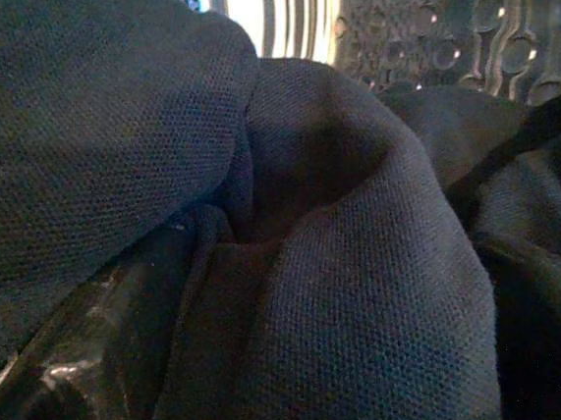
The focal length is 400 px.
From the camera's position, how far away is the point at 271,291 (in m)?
0.064

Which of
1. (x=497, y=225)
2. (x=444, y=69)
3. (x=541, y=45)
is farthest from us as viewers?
(x=444, y=69)

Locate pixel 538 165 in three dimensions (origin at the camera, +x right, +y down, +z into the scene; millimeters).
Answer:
(67, -12, 102)

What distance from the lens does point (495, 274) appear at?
77 millimetres

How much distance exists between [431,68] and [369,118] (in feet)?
1.054

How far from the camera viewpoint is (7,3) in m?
0.061

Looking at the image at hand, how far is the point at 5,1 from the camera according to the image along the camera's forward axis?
0.201 feet

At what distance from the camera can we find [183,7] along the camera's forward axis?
0.087m

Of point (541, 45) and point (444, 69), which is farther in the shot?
point (444, 69)

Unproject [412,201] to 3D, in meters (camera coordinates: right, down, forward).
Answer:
(0.023, -0.001, 0.069)

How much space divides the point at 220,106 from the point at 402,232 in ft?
0.139

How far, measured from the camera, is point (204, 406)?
0.220 feet

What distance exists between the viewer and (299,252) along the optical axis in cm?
6.8

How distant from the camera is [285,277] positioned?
0.065 meters

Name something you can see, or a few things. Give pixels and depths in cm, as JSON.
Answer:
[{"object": "ribbed drum wall", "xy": [427, 27], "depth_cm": 35.8}]

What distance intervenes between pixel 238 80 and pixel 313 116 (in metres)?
0.021

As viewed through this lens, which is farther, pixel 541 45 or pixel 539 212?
pixel 541 45

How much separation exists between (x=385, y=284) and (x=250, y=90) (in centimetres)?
5.4
